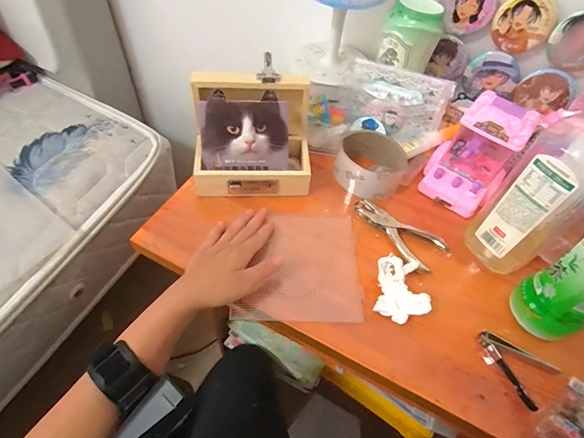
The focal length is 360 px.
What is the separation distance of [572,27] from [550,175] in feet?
0.855

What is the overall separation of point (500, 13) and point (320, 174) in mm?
314

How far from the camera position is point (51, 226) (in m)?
0.639

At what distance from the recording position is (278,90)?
434mm

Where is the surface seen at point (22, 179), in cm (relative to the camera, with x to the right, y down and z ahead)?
(-51.6, -7.6, 69.1)

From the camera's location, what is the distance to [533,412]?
1.137 ft

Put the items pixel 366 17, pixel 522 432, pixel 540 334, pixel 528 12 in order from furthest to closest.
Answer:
pixel 366 17 → pixel 528 12 → pixel 540 334 → pixel 522 432

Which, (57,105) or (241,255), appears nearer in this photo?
(241,255)

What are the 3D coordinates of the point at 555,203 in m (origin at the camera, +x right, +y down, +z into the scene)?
(0.247, -0.015, 0.338)

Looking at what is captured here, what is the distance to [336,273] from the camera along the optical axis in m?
0.418

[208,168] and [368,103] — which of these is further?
[368,103]

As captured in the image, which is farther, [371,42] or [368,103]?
[371,42]

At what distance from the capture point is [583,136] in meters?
0.324

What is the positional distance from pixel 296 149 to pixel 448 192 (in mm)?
211

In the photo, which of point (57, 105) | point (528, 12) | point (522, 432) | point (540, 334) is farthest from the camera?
point (57, 105)

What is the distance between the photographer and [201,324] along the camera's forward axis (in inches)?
40.63

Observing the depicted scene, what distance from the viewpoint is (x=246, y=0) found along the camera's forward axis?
31.34 inches

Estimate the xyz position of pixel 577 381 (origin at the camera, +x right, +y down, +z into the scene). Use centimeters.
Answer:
(28.7, 16.4, 36.3)

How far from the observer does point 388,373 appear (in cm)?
36.2

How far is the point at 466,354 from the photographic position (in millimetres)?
383

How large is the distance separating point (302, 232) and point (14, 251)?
50.9 centimetres

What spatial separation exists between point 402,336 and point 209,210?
27.7 centimetres

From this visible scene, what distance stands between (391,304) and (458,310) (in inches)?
3.44
